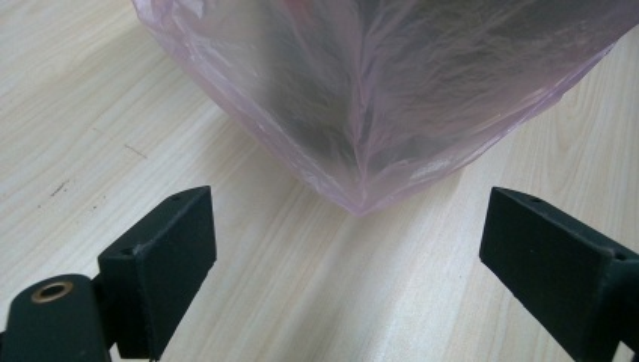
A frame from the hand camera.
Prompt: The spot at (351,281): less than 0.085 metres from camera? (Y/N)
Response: N.

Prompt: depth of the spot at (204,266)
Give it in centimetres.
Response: About 9.2 centimetres.

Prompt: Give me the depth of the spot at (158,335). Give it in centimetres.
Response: About 7.0 centimetres.

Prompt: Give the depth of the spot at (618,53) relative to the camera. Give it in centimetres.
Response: About 31.2 centimetres.

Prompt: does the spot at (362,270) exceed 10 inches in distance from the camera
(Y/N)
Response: N.

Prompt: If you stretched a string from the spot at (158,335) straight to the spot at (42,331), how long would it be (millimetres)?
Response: About 23 millimetres.

